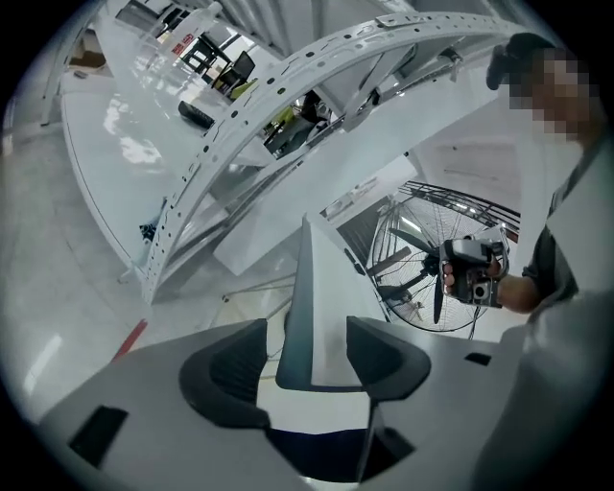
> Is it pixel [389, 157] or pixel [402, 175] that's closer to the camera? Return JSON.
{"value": "pixel [389, 157]"}
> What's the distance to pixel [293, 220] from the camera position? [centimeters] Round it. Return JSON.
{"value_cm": 67}
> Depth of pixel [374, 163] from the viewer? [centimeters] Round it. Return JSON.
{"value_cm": 53}
